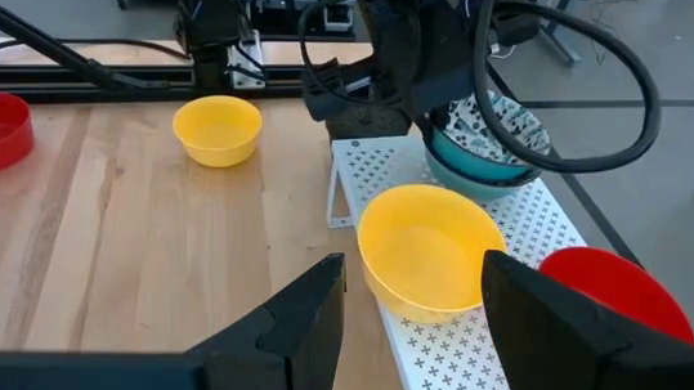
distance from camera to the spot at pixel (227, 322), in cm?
45.0
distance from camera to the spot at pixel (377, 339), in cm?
45.2
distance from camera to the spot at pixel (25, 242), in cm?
49.1
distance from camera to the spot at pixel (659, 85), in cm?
266.0
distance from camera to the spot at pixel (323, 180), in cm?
60.7
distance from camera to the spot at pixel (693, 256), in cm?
166.6
